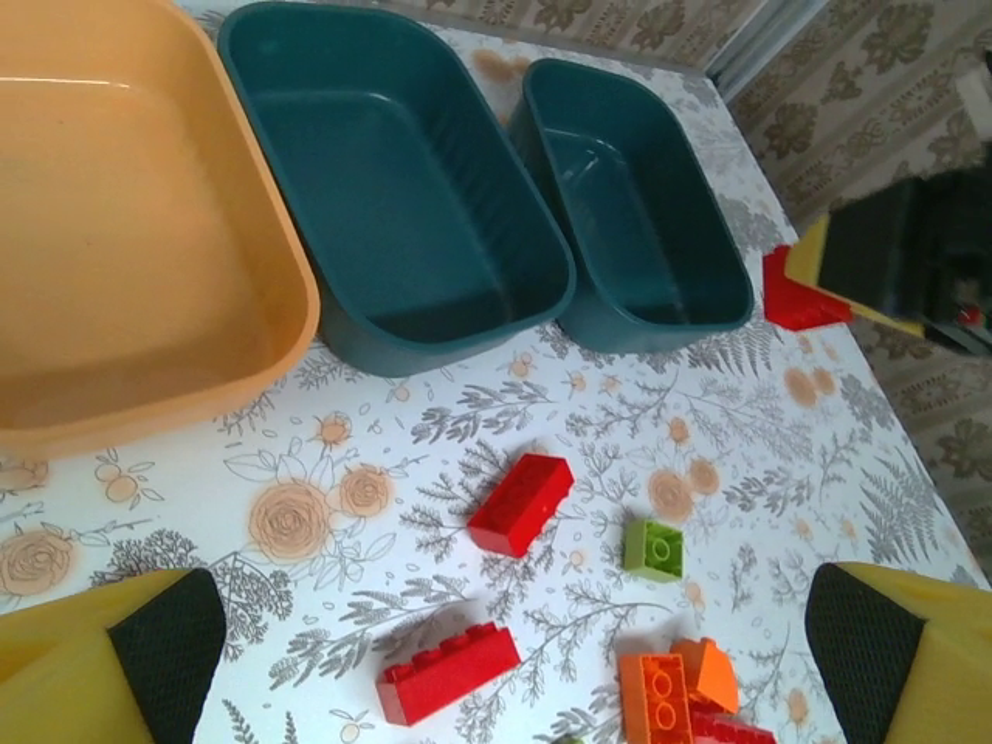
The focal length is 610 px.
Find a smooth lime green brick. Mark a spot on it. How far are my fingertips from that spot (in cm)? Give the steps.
Where the fingertips would meet: at (512, 593), depth ≈ 9.4 cm
Smooth lime green brick: at (653, 551), depth ≈ 37.5 cm
Forward = object depth - fingertip depth = 37.5 - 9.4 = 28.1 cm
Right of the fingertips ≈ 9.3 cm
Down from the fingertips ≈ 7.7 cm
Straight-line distance = sqrt(forward^2 + right^2 + down^2) = sqrt(28.1^2 + 9.3^2 + 7.7^2) = 30.6 cm
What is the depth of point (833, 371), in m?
0.596
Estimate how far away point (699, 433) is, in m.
0.472
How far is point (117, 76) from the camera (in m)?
0.344
